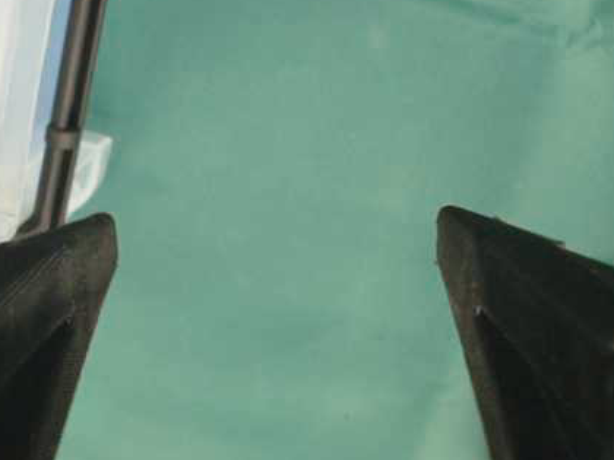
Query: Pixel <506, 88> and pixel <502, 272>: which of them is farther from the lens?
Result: pixel <506, 88>
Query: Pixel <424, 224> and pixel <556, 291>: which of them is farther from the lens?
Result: pixel <424, 224>
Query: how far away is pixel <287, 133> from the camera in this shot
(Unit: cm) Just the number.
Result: 37.4
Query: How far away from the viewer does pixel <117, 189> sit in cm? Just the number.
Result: 39.0
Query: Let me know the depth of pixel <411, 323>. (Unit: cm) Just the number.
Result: 39.7
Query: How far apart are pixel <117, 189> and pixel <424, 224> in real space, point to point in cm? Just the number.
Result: 12.6
